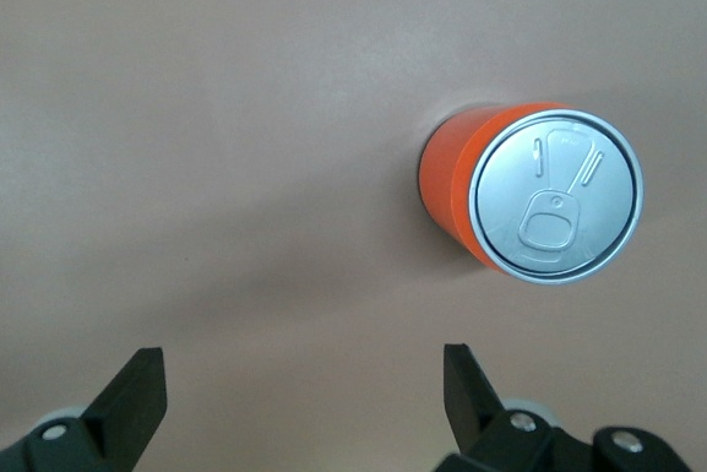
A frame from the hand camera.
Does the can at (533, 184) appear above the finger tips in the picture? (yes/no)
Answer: Yes.
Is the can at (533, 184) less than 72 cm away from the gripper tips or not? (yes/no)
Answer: Yes.
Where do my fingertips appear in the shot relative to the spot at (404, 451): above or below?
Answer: Above.
